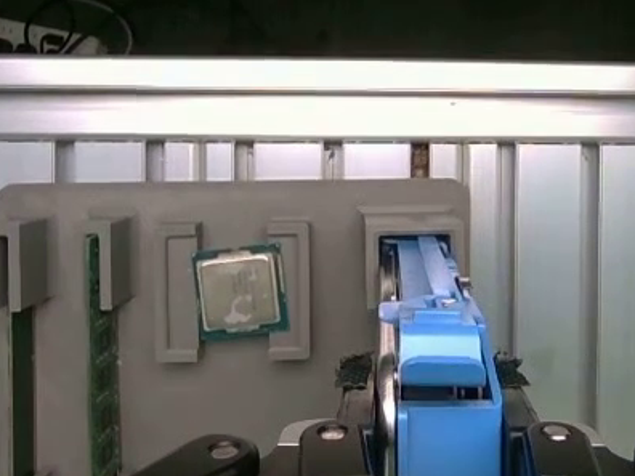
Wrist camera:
<question>If an editor dragged the two together until they overlapped, respecting occlusion by depth, which of the disk or the processor chip at pixel (x=241, y=290) would stay fully visible?</question>
<answer>the disk</answer>
<question>Suppose you list the objects from nearest to farthest relative to the camera. Is the processor chip at pixel (x=241, y=290) listed later than the disk?</question>
<answer>yes</answer>
<question>If the photo were mistakenly rotated 180 degrees and then flipped top-to-bottom, which side of centre would the disk be on, left or right?</question>
<answer>left</answer>
<question>If a robot mixed up left and right and fetched what it thought was the right one of the processor chip at pixel (x=241, y=290) and the disk in this image, which would it bring, the disk or the processor chip at pixel (x=241, y=290)?</question>
<answer>the processor chip</answer>
